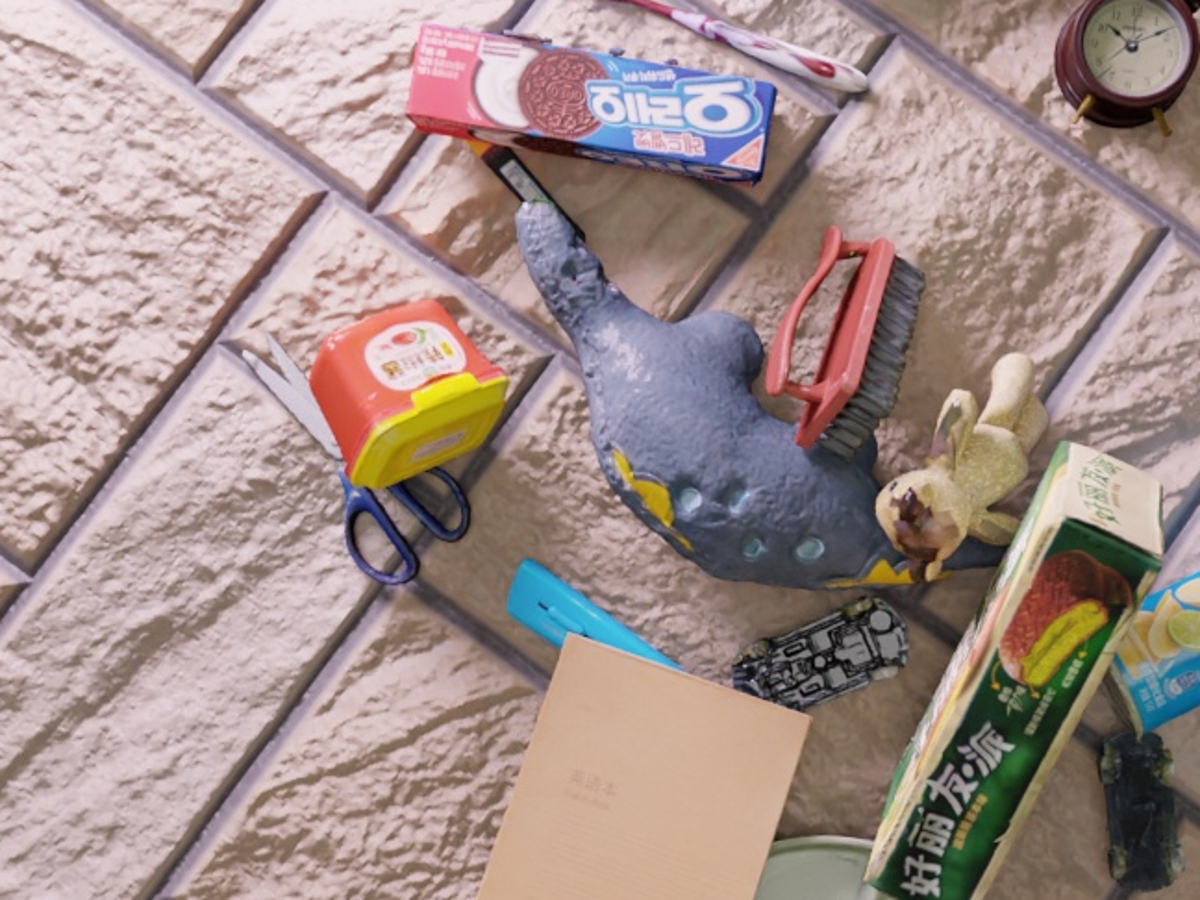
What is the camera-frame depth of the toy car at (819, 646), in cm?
97.8
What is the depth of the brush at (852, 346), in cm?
95.7
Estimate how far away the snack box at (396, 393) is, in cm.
95.9
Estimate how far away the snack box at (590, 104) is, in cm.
98.6
